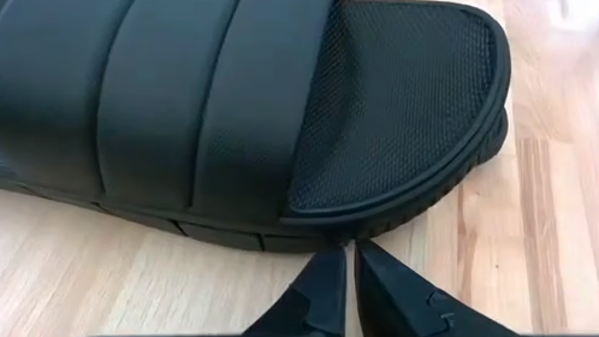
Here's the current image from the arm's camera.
Q1. Would you say point column 431, row 55 is behind point column 280, row 241, depth-wise, from the camera's view? (yes/no)
A1. Yes

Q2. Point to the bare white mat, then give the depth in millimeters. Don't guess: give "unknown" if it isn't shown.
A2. unknown

